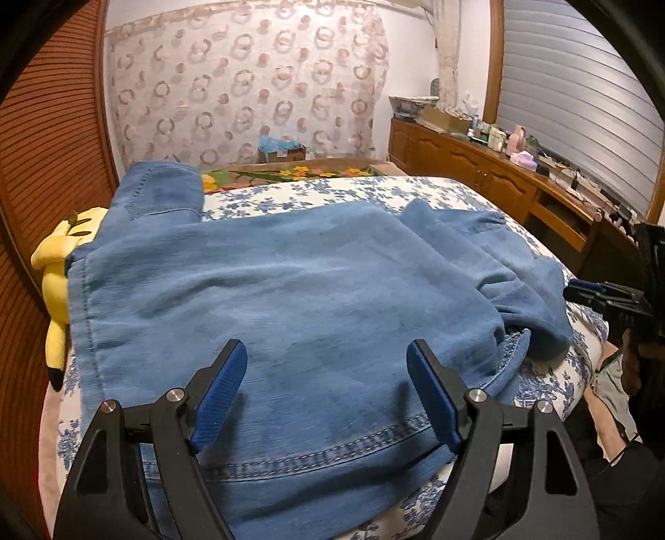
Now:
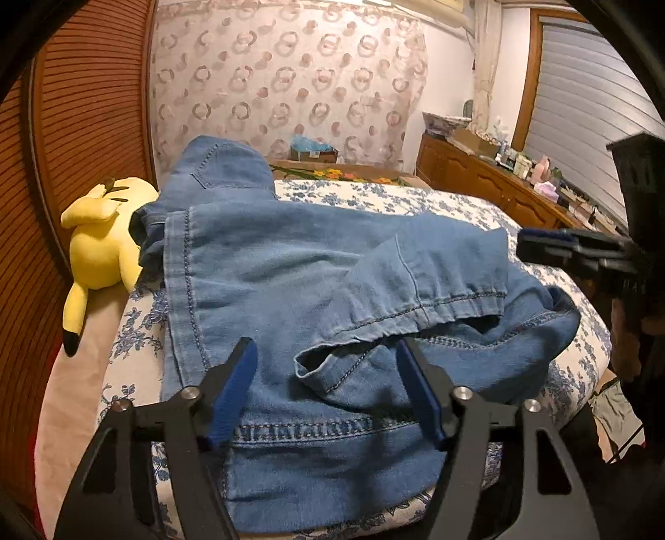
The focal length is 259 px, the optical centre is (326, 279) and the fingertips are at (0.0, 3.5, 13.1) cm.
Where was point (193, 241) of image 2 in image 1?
[89, 286]
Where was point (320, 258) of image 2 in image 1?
[210, 284]
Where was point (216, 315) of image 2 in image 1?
[113, 355]
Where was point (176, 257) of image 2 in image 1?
[77, 303]
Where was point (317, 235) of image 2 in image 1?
[213, 255]
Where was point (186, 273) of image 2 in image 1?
[87, 317]
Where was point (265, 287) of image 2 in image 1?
[159, 322]
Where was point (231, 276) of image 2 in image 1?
[128, 314]
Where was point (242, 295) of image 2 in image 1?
[137, 333]
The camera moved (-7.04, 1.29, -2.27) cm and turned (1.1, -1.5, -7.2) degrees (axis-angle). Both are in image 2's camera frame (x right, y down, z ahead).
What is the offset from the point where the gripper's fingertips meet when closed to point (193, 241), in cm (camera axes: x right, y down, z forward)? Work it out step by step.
In image 1: (89, 286)
Lens distortion: too large to triangulate
Estimated depth ≈ 14.8 cm
Right of the camera ≈ -8.4 cm
Down from the camera ≈ -2.4 cm
Offset = (right, down, depth) − fingertips = (-8.4, -2.4, 14.8) − (0.0, 3.5, 13.1) = (-8.4, -5.9, 1.7) cm
Would closing now pinch that exact spot? no
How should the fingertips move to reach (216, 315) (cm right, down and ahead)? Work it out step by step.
In image 1: (113, 355)
Lens distortion: too large to triangulate
Estimated depth ≈ 13.6 cm
Right of the camera ≈ -6.2 cm
Down from the camera ≈ 2.1 cm
Offset = (right, down, depth) − fingertips = (-6.2, 2.1, 13.6) − (0.0, 3.5, 13.1) = (-6.2, -1.4, 0.5) cm
Would closing now pinch that exact spot? no
